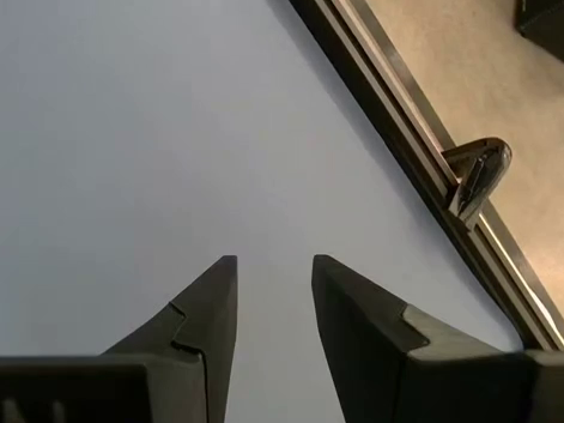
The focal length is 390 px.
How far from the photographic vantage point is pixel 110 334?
188 mm

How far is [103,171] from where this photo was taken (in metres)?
0.200

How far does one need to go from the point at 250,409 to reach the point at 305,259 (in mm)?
91

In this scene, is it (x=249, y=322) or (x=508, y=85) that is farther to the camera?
(x=508, y=85)

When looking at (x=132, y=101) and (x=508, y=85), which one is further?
(x=508, y=85)

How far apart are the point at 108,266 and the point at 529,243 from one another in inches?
75.32

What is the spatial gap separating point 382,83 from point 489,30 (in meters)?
2.006

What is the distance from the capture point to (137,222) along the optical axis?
0.203 meters

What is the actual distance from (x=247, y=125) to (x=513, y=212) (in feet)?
5.833

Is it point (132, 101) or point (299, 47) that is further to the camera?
point (299, 47)

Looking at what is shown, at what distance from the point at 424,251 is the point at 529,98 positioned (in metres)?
2.048

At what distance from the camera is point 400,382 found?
6.4 cm

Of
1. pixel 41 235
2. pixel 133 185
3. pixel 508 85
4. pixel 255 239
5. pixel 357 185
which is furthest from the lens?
pixel 508 85

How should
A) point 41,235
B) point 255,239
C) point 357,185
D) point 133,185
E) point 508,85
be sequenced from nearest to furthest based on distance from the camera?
point 41,235 < point 133,185 < point 255,239 < point 357,185 < point 508,85

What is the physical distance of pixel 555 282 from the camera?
175.4 centimetres

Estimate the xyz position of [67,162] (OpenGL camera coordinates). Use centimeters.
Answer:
(-11.1, 2.6, -19.3)

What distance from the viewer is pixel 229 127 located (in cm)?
23.8

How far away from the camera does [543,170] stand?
1875 mm

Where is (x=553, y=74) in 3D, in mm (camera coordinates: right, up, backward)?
(1360, 687, -2072)

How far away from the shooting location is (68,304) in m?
0.182

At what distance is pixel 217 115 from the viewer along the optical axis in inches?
9.29

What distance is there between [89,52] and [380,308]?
212 mm

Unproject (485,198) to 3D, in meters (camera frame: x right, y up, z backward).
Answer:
(0.140, 0.009, -0.282)
